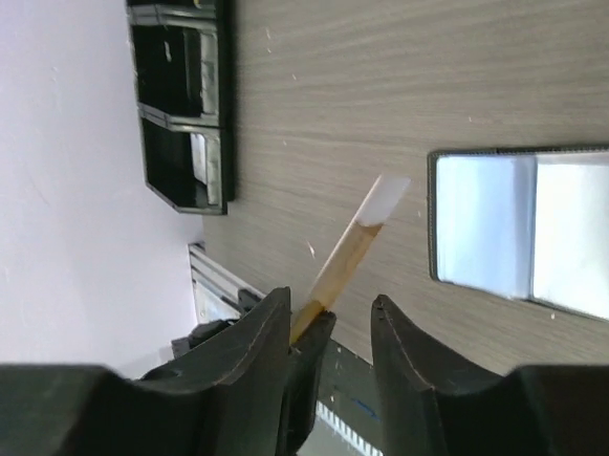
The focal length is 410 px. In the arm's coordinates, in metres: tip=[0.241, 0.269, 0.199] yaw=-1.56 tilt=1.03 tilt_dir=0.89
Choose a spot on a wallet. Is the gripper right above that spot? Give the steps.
Wallet: at (560, 228)
Where the gripper would land: (554, 231)
Offset right in the picture ≈ 0.004 m
Offset up in the picture ≈ 0.003 m
Picture right, in the arm's axes = (cos(yaw), sin(yaw)) = (cos(-1.56), sin(-1.56)) = (0.011, -1.000)
Picture up, in the arm's axes = (-sin(yaw), cos(yaw)) = (1.000, 0.011)
Move = offset right × picture right + offset up × picture up = 0.004 × (0.011, -1.000) + 0.003 × (1.000, 0.011) = (0.003, -0.004) m
Target = tip + move = (0.241, 0.269) + (0.003, -0.004) = (0.244, 0.265) m
Length of the move = √(0.003² + (-0.004)²) = 0.005 m
Lined up (within 0.02 m)? 0.005 < 0.02, so yes
